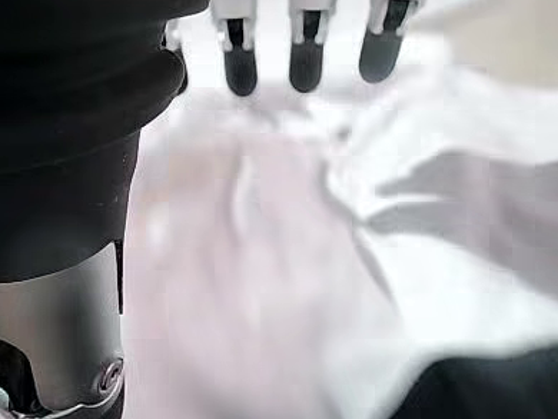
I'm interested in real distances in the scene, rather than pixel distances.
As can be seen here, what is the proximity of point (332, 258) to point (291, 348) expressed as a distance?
4.3 cm

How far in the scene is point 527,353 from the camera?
14.1cm

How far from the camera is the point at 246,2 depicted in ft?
0.442

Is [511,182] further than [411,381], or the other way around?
[511,182]

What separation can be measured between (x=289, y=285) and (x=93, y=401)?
0.106m

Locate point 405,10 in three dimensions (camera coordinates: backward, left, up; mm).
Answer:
(-137, -37, 59)

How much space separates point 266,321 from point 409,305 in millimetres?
51

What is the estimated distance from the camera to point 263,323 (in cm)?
16.8

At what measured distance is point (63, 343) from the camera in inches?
2.80

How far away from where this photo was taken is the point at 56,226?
0.061 metres

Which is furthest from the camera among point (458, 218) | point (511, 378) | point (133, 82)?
point (458, 218)

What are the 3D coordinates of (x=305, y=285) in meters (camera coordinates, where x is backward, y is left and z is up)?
(-0.178, -0.010, -0.030)

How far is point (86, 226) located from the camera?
65 millimetres

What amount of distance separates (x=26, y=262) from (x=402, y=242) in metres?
0.150

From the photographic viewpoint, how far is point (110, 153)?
0.203ft

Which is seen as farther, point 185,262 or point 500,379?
point 185,262

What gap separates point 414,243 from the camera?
0.183 meters
